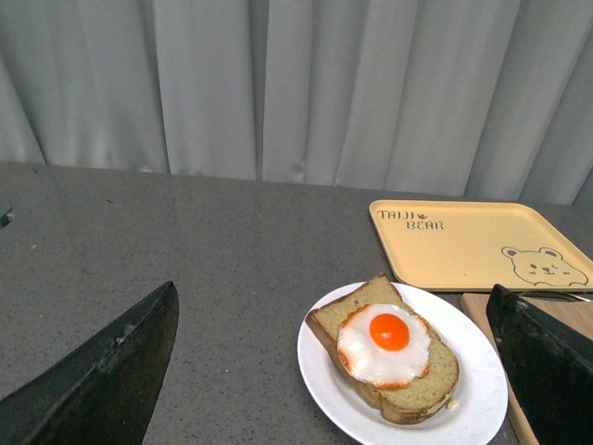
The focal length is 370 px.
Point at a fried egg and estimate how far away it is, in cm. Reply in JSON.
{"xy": [384, 344], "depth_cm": 33.7}
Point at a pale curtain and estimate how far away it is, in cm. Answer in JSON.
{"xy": [279, 83], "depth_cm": 61.9}
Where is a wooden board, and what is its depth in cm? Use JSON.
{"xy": [574, 314], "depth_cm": 46.0}
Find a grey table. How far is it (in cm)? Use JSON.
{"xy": [186, 241], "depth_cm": 55.9}
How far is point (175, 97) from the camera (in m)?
0.66
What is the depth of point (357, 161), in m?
0.70
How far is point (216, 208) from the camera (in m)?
0.65
